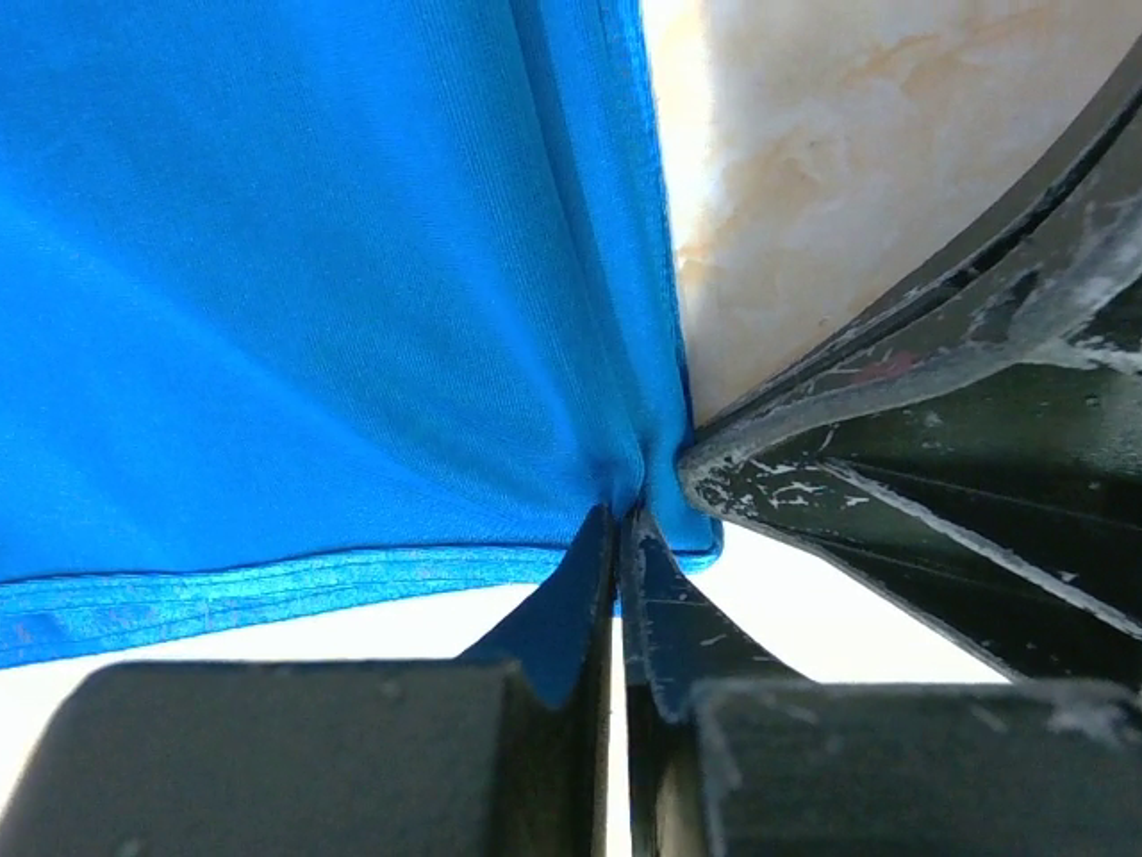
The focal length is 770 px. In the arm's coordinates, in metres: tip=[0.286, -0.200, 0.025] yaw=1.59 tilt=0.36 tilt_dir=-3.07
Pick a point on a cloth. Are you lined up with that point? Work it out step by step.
Cloth: at (270, 375)
Going straight down, the gripper lands at: (622, 508)
Error right in the picture ≈ -0.065 m
Error up in the picture ≈ 0.028 m
Picture right, in the arm's axes = (cos(yaw), sin(yaw)) = (cos(1.59), sin(1.59)) = (-0.019, 1.000)
Picture up, in the arm's axes = (-sin(yaw), cos(yaw)) = (-1.000, -0.019)
Move = error right × picture right + error up × picture up = -0.065 × (-0.019, 1.000) + 0.028 × (-1.000, -0.019) = (-0.027, -0.066) m
Target = tip + move = (0.286, -0.200) + (-0.027, -0.066) = (0.259, -0.266) m
Length of the move = √((-0.027)² + (-0.066)²) = 0.071 m
Lined up (within 0.02 m)? 0.071 ≥ 0.02, so no
